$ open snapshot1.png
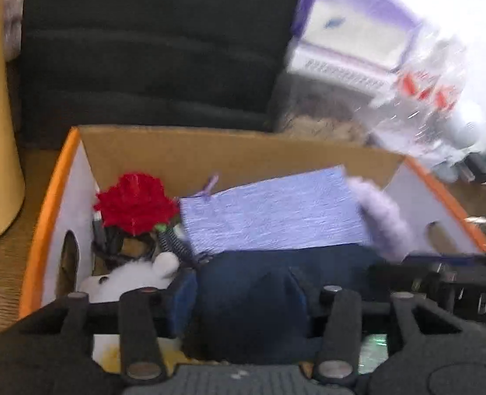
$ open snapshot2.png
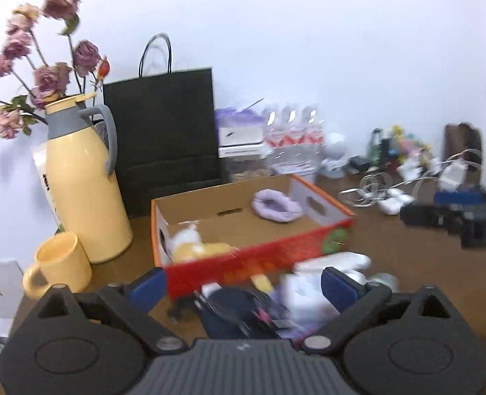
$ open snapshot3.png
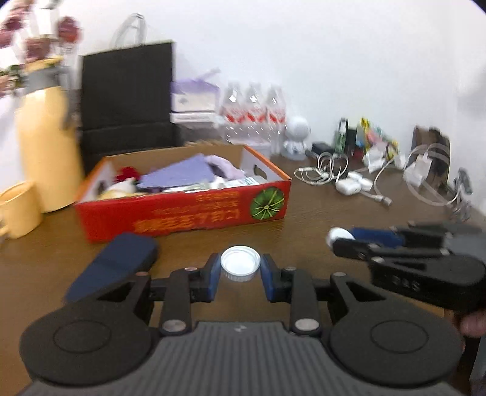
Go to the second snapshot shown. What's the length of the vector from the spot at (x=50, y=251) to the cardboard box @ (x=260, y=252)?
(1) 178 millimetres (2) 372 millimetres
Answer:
(2)
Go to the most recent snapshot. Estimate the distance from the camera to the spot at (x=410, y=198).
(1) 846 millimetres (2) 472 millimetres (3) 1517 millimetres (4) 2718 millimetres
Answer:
(2)
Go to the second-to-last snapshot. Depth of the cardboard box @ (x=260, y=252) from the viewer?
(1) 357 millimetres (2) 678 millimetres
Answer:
(1)
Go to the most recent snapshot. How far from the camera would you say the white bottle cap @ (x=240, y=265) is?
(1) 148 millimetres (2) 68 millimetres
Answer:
(1)
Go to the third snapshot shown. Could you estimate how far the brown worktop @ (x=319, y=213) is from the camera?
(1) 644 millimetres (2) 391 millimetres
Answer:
(2)
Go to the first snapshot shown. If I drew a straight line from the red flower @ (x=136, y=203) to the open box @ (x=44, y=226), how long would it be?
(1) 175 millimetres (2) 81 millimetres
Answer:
(2)
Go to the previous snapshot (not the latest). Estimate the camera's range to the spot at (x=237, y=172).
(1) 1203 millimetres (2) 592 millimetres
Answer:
(2)
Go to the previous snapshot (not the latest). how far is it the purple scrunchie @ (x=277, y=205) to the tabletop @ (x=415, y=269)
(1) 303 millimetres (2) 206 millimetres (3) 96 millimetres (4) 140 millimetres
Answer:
(1)
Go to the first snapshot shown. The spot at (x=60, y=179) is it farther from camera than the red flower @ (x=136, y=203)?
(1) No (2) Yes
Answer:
(1)
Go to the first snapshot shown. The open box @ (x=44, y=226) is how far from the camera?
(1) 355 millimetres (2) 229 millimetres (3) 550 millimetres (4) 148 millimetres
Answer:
(4)
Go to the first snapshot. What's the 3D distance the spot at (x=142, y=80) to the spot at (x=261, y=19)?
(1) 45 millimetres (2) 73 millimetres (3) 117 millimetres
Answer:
(3)
